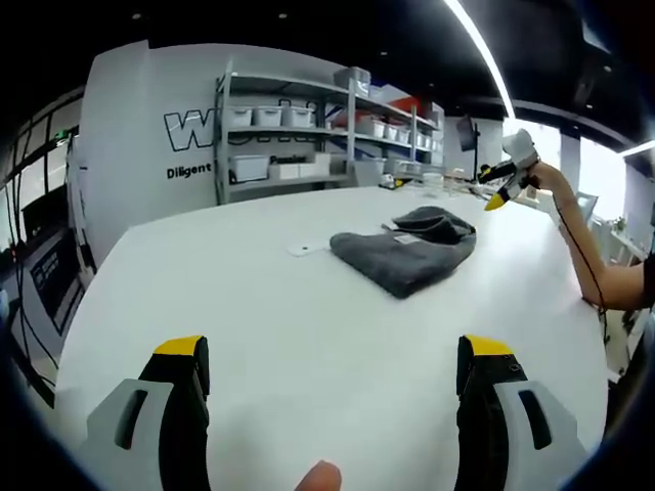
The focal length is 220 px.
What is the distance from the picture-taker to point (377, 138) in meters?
2.760

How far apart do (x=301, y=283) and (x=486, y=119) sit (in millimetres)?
6478

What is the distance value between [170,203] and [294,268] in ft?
7.698

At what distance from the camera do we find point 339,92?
222.9cm

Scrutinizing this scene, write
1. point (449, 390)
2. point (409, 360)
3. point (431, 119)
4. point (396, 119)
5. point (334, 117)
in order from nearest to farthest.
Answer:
point (449, 390) → point (409, 360) → point (334, 117) → point (396, 119) → point (431, 119)

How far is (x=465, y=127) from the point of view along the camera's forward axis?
1.690 meters

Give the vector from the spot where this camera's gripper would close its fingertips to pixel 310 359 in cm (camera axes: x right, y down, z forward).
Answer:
(-1.7, 5.7, 5.9)

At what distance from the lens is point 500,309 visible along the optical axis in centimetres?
23.0

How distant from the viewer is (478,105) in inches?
135.38

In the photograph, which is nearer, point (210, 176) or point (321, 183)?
point (210, 176)

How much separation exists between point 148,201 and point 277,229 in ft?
7.229

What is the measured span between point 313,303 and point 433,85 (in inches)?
191.57

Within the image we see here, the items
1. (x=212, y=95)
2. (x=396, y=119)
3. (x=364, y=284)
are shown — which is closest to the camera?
(x=364, y=284)

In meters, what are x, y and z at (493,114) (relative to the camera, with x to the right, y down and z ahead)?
(4.113, -3.331, 3.577)

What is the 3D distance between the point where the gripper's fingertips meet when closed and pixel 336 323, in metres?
0.115

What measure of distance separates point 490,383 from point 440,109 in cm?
584.4

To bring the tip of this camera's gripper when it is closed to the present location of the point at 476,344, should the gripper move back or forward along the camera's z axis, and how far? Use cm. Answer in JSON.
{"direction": "back", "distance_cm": 4.1}

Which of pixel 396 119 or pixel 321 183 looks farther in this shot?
pixel 396 119

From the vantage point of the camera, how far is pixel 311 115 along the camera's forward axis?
106.93 inches

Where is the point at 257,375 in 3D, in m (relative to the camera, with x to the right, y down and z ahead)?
(-0.066, 0.117, 0.161)

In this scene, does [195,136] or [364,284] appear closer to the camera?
[364,284]

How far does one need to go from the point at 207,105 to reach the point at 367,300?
2.669 meters

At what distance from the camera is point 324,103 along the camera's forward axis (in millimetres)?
2666

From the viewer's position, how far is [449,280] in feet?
1.017

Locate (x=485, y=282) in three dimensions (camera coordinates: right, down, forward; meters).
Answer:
(0.260, 0.064, 0.297)

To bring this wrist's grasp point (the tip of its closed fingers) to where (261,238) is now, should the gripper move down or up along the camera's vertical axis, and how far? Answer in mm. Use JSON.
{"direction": "up", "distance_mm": 65}

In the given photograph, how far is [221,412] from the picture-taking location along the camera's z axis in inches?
4.63
